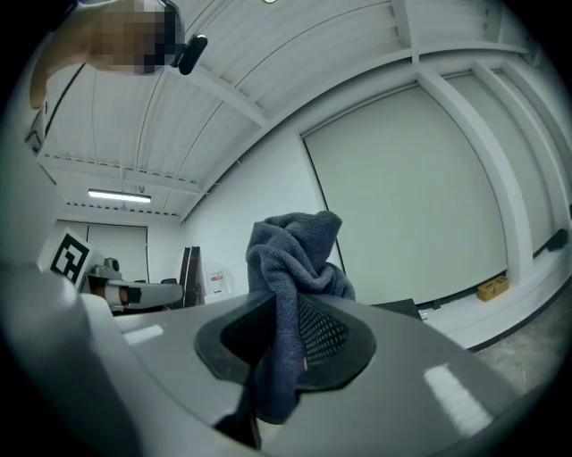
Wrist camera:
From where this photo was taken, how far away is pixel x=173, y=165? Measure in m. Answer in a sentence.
Pixel x=173, y=165 sits about 1.57m away.
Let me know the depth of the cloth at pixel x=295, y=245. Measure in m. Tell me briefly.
About 0.09m from the camera.
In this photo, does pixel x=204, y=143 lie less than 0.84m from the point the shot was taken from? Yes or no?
No.
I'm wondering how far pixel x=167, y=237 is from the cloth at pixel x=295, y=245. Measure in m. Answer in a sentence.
That's roughly 4.09m.
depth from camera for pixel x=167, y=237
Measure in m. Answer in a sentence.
I'd estimate 2.72m.
